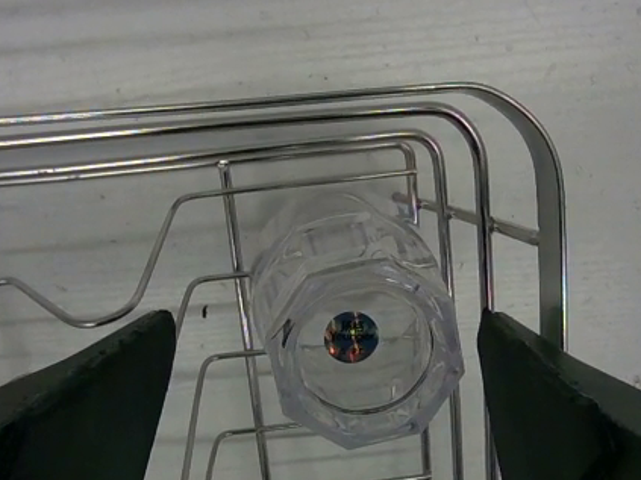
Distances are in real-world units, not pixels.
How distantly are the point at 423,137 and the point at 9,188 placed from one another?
0.16m

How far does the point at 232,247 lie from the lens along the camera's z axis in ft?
0.77

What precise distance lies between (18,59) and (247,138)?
87mm

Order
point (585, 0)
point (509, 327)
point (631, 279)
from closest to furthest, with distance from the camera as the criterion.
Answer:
point (509, 327) → point (585, 0) → point (631, 279)

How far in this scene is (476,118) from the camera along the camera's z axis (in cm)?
22.4

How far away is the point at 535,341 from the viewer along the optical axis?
11.7cm

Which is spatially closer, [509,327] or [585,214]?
[509,327]

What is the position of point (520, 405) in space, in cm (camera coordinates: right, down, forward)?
(3.8, 3.1, 10.8)

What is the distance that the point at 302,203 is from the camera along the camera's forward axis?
0.23m

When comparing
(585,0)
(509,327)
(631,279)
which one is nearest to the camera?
(509,327)

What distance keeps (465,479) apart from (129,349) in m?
0.19

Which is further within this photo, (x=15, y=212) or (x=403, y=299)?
(x=15, y=212)

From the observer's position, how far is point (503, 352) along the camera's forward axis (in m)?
0.12

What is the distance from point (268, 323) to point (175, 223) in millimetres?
103

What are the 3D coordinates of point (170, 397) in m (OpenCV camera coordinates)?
(-0.062, 0.066, 0.248)

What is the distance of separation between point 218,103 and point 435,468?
0.582 feet

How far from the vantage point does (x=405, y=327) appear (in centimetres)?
13.8

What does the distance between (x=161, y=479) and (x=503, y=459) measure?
18.2cm

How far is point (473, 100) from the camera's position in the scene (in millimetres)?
223

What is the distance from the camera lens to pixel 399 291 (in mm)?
136

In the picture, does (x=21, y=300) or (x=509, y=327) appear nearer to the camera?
(x=509, y=327)

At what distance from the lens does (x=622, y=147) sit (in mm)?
225

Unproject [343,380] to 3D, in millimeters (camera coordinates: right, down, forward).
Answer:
(6, 34, 141)
